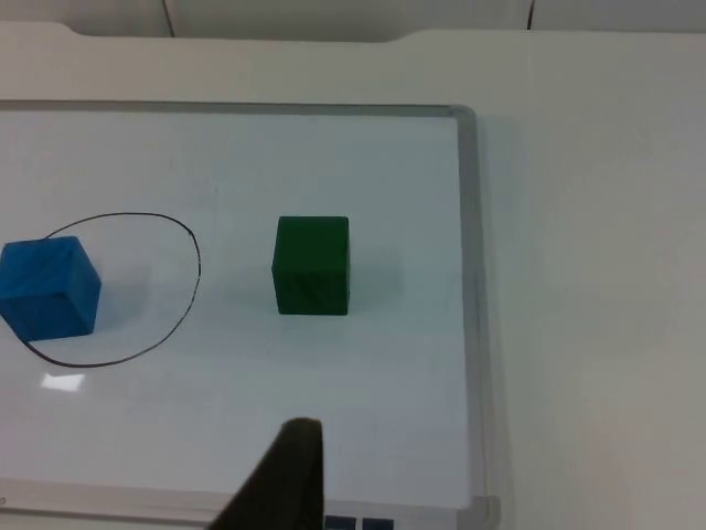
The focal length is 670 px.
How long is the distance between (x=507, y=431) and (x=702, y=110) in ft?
1.25

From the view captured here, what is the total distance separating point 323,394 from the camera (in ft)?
1.42

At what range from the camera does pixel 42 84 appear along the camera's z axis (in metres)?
0.69

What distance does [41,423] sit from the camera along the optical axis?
0.43 meters

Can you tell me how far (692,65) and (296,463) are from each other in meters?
0.69

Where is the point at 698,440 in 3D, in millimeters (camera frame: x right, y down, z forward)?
(207, 93, 404)

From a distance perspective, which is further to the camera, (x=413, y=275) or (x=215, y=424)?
(x=413, y=275)

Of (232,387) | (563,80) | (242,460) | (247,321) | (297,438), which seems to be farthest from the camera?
(563,80)

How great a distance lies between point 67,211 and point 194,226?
4.34 inches

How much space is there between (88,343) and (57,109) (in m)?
0.29

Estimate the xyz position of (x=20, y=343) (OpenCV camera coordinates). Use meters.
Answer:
(-0.231, 0.042, 0.473)

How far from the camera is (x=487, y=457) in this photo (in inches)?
15.80

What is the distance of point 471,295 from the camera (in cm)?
48.2

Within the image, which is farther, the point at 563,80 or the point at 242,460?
the point at 563,80

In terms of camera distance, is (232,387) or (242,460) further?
(232,387)

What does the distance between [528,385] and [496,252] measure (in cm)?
11.7

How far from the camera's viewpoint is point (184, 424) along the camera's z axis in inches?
16.74

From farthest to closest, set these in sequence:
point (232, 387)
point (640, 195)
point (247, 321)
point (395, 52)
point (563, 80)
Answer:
point (395, 52)
point (563, 80)
point (640, 195)
point (247, 321)
point (232, 387)

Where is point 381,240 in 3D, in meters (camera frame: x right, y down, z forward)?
(0.023, -0.034, 0.519)

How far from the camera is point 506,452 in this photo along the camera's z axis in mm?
405

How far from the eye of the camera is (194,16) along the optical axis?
2.472 feet

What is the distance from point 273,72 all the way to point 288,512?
0.65m

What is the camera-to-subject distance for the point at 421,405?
425 mm
